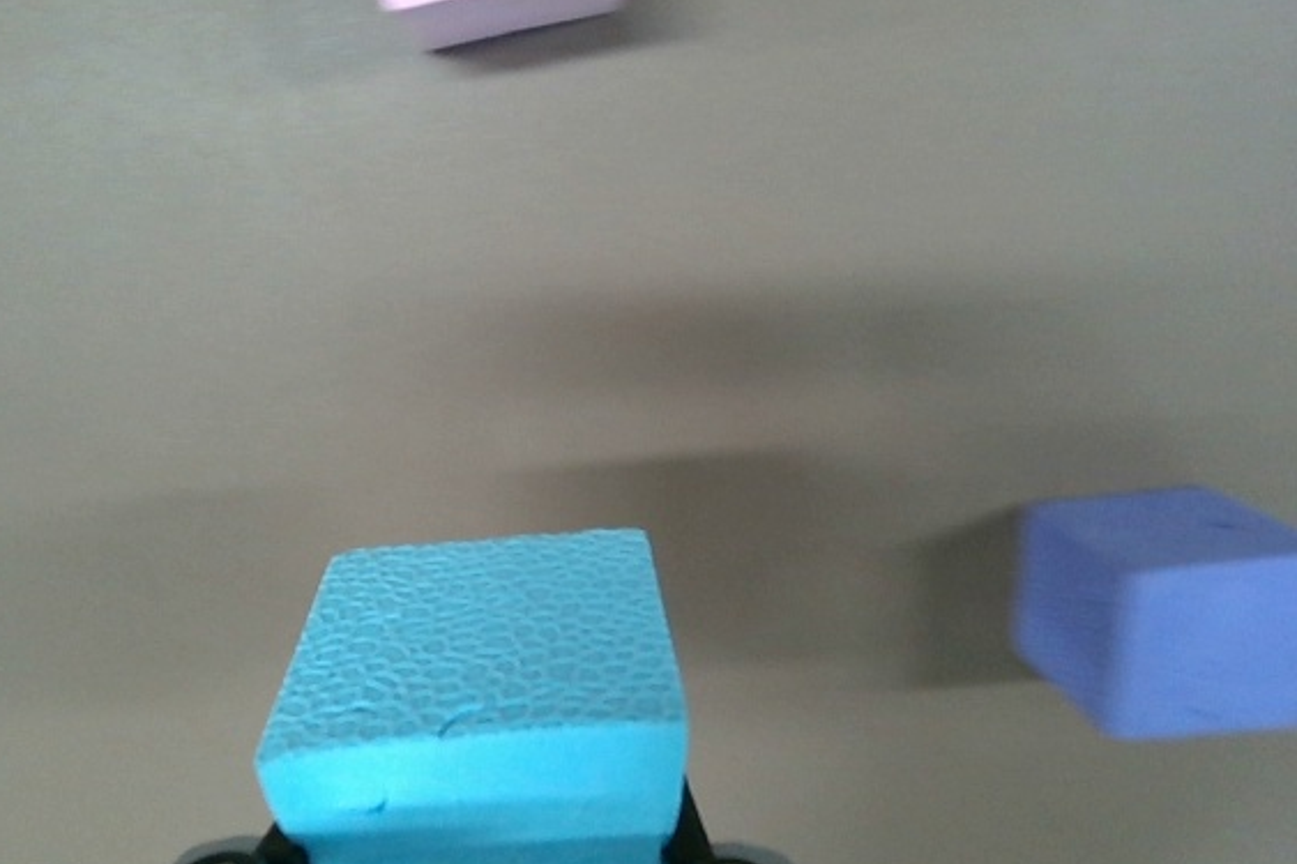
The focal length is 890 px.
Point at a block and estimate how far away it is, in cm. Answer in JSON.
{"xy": [1155, 597], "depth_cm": 26.0}
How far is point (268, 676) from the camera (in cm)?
33.3
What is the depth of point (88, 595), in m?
0.323
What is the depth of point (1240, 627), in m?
0.264
